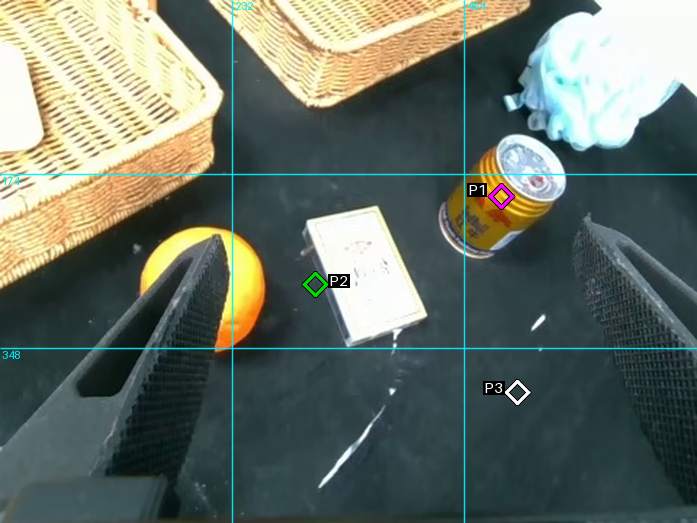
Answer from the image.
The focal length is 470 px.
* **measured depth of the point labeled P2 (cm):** 35.0
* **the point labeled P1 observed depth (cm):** 34.2
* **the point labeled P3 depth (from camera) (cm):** 35.9
